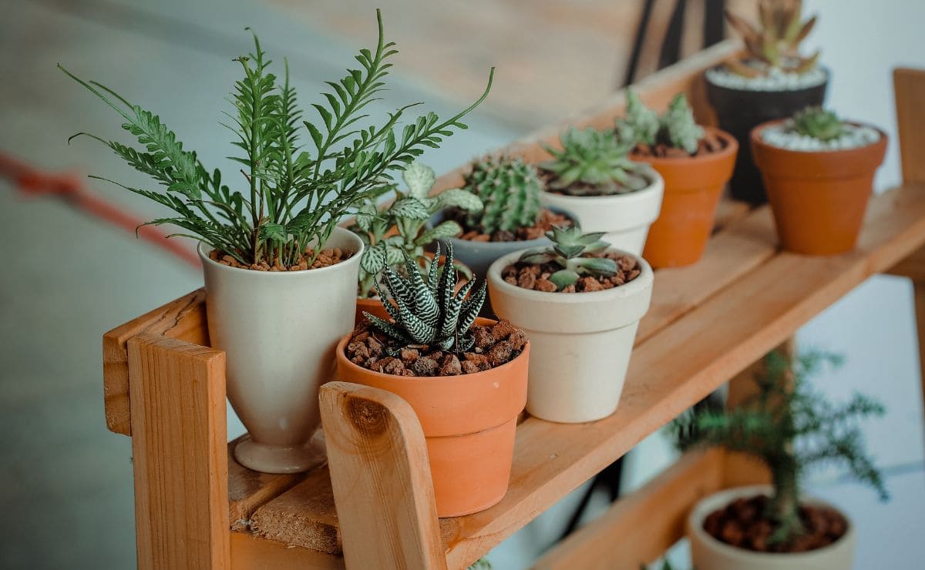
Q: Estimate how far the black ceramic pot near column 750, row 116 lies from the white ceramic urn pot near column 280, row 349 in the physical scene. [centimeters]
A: My estimate is 64.9cm.
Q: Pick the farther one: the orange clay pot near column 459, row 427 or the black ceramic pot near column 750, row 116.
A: The black ceramic pot is the farther one.
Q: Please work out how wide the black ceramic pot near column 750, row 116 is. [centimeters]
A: Maybe 10.3cm.
